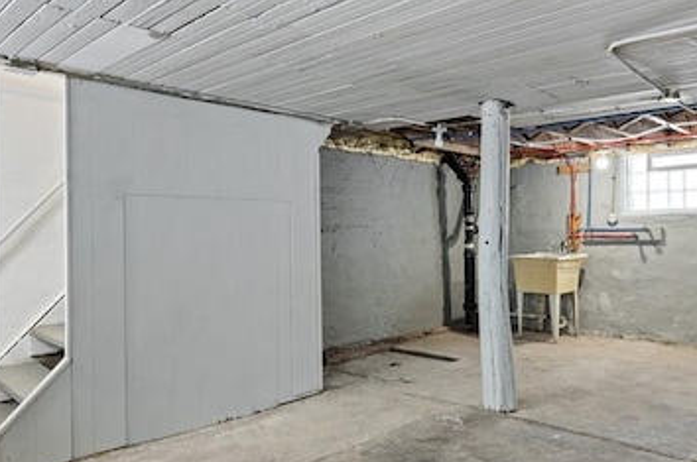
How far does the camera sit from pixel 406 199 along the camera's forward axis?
6.74m

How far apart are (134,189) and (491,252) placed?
2403 mm

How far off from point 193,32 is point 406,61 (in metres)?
1.14

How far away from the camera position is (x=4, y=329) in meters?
3.85

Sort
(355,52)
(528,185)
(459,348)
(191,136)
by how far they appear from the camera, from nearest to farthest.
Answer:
(355,52), (191,136), (459,348), (528,185)

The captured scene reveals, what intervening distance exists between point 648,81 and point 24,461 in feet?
13.8

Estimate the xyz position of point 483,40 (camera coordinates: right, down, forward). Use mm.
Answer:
(690, -960, 2828)

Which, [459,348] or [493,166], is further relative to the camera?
[459,348]

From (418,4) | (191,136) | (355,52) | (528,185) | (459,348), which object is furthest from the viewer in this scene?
(528,185)

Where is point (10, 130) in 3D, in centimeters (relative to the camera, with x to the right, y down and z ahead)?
(-215, -64, 389)

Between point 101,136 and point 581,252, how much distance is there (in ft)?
17.5

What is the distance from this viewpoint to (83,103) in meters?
3.45

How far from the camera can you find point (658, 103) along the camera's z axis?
13.2 ft

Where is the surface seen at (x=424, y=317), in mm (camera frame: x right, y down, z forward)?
(955, 1067, 6890)

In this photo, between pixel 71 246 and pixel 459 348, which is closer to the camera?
pixel 71 246

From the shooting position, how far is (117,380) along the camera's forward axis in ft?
11.4

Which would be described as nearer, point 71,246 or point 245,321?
point 71,246

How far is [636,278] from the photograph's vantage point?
20.2 ft

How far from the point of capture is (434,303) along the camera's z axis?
7055mm

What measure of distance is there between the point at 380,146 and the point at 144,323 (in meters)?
3.60

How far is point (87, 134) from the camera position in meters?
3.45

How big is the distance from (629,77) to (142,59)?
9.33ft

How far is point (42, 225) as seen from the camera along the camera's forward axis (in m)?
4.02
